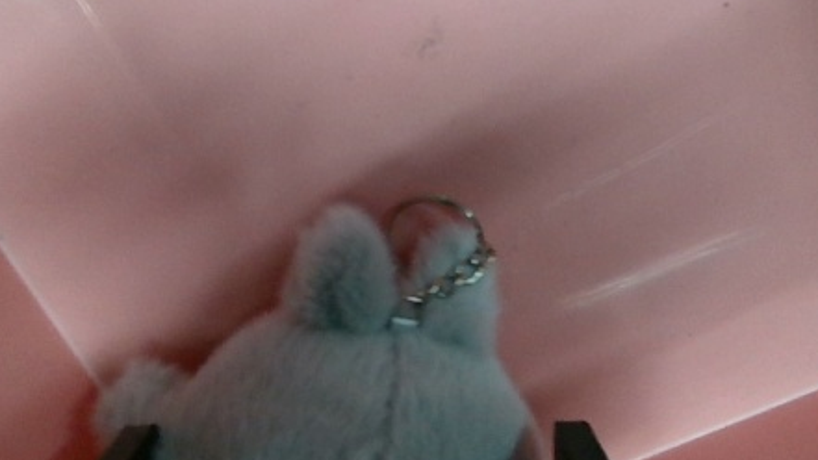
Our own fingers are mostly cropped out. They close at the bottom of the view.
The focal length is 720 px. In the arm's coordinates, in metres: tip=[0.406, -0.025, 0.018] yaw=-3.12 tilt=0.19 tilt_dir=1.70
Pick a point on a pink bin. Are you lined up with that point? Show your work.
Pink bin: pixel (455, 12)
Where the gripper would land: (357, 440)
Offset right in the image: about 0.023 m
Offset up in the image: about 0.094 m
Image right, in the arm's axes = (cos(yaw), sin(yaw)) = (cos(-3.12), sin(-3.12)) = (-1.000, -0.022)
Image up, in the arm's axes = (-sin(yaw), cos(yaw)) = (0.022, -1.000)
Move = offset right * image right + offset up * image up = 0.023 * (-1.000, -0.022) + 0.094 * (0.022, -1.000) = (-0.021, -0.095) m
New position = tip + move = (0.406, -0.025) + (-0.021, -0.095) = (0.385, -0.120) m
Length of the move = sqrt((-0.021)^2 + (-0.095)^2) = 0.097 m
Lined up (within 0.02 m)? 0.097 >= 0.02, so no
